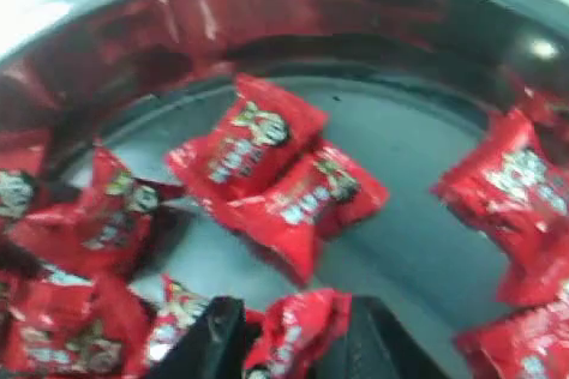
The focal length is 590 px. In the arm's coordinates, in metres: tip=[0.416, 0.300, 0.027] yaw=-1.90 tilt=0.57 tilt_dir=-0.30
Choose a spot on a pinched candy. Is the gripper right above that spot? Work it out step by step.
Pinched candy: at (504, 188)
Where the gripper would land: (299, 334)
Error right in the image ≈ 0.055 m
Error up in the image ≈ 0.039 m
Image right, in the arm's axes = (cos(yaw), sin(yaw)) = (cos(-1.90), sin(-1.90)) = (-0.323, -0.946)
Image up, in the arm's axes = (-sin(yaw), cos(yaw)) = (0.946, -0.323)
Move = error right × image right + error up × image up = 0.055 × (-0.323, -0.946) + 0.039 × (0.946, -0.323) = (0.019, -0.065) m
Goal = tip + move = (0.416, 0.300) + (0.019, -0.065) = (0.435, 0.235) m
Distance to move = √(0.019² + (-0.065)²) = 0.068 m
Lined up (within 0.02 m)? 0.068 ≥ 0.02, so no
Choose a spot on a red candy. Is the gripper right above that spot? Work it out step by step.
Red candy: at (325, 193)
Where the gripper would land: (299, 334)
Error right in the image ≈ 0.006 m
Error up in the image ≈ 0.036 m
Image right, in the arm's axes = (cos(yaw), sin(yaw)) = (cos(-1.90), sin(-1.90)) = (-0.323, -0.946)
Image up, in the arm's axes = (-sin(yaw), cos(yaw)) = (0.946, -0.323)
Move = error right × image right + error up × image up = 0.006 × (-0.323, -0.946) + 0.036 × (0.946, -0.323) = (0.032, -0.017) m
Goal = tip + move = (0.416, 0.300) + (0.032, -0.017) = (0.448, 0.283) m
Distance to move = √(0.032² + (-0.017)²) = 0.036 m
Lined up (within 0.02 m)? 0.036 ≥ 0.02, so no
